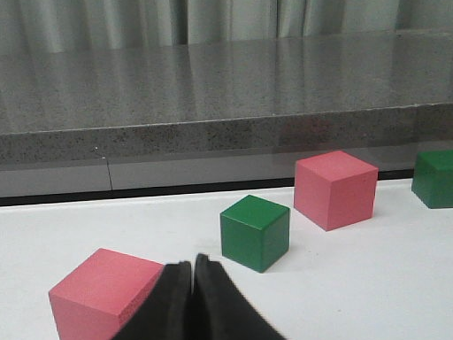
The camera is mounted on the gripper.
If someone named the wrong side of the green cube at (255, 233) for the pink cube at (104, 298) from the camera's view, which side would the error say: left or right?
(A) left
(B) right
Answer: (B)
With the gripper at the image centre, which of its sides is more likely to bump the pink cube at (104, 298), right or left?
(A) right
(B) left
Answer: (B)
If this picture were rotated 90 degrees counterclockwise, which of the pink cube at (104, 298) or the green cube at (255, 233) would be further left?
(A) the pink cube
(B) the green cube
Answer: (B)
